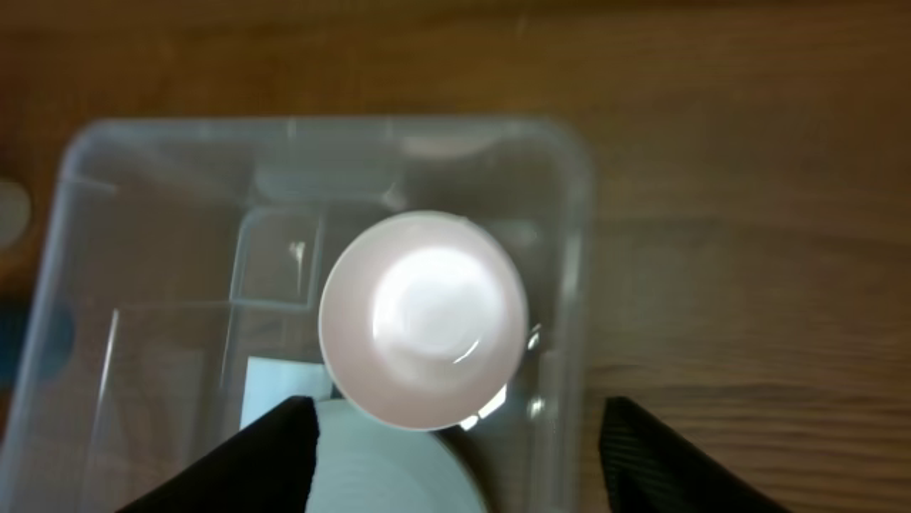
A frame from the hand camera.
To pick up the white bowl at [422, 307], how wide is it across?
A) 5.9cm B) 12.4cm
B
